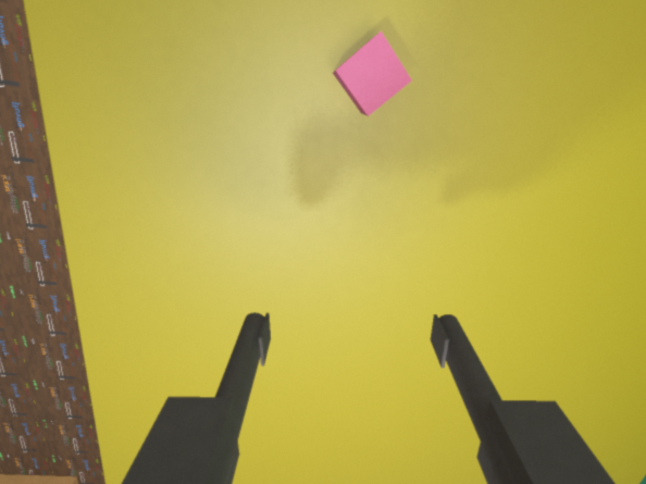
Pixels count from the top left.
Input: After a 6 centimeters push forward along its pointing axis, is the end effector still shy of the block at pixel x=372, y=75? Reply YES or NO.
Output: YES
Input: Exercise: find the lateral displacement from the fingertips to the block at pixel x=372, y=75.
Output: right: 1.5 centimeters
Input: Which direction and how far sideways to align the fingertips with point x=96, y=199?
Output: left: 18.8 centimeters
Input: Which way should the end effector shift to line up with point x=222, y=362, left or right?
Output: left
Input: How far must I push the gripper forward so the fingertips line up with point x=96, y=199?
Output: 11.5 centimeters
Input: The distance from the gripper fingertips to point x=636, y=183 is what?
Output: 27.8 centimeters
